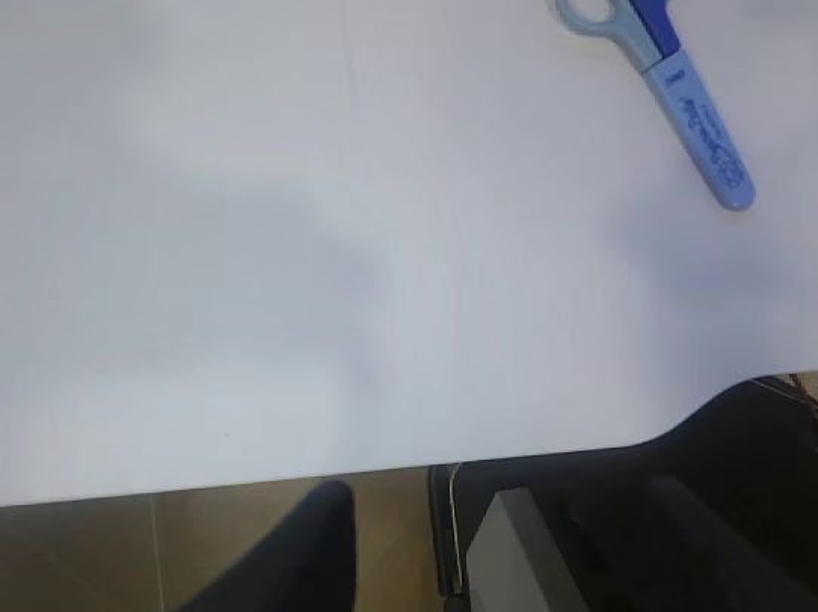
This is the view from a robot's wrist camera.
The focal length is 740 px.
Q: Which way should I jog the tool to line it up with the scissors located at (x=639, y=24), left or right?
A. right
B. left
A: A
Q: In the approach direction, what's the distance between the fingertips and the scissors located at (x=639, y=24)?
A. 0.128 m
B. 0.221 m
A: B
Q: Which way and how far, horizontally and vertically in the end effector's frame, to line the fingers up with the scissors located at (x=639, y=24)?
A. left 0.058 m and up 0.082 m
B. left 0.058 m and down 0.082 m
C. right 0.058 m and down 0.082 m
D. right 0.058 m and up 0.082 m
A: D
